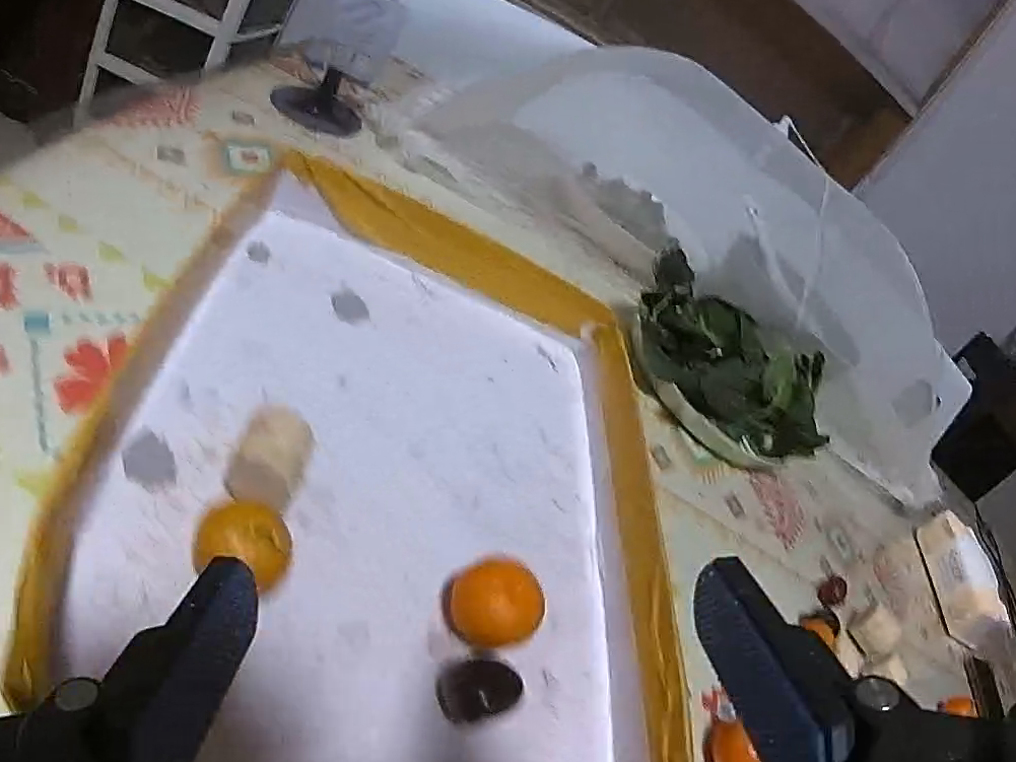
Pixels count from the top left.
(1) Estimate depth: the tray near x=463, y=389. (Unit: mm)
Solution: 329mm
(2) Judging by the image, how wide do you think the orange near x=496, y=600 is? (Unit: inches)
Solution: 1.4in
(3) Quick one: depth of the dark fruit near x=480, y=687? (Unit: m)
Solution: 0.196m
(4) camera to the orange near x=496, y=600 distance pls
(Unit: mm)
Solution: 216mm
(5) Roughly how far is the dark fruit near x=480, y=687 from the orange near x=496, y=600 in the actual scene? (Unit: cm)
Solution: 3.3cm
